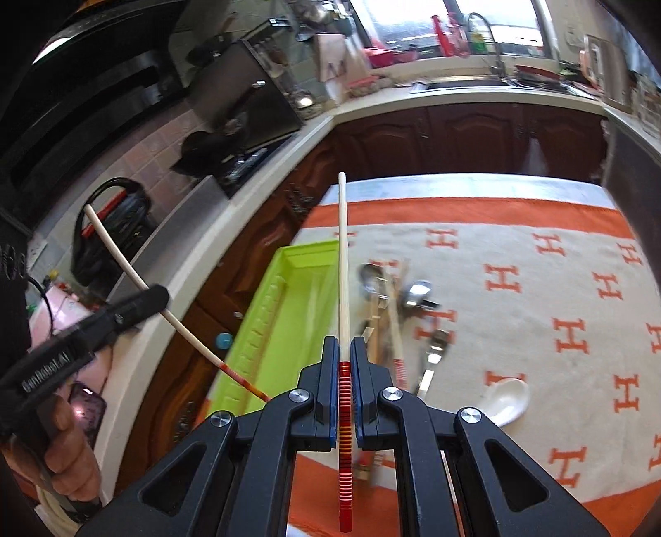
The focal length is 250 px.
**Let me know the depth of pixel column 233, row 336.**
The photo places pixel column 233, row 336 at a depth of 0.525 meters.

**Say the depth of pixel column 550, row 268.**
Along the camera's viewing axis, pixel column 550, row 268 is 0.260 meters out.

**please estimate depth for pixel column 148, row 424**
The depth of pixel column 148, row 424 is 0.316 meters.

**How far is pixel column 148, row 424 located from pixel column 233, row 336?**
The actual distance between pixel column 148, row 424 and pixel column 233, row 336 is close to 0.284 meters.

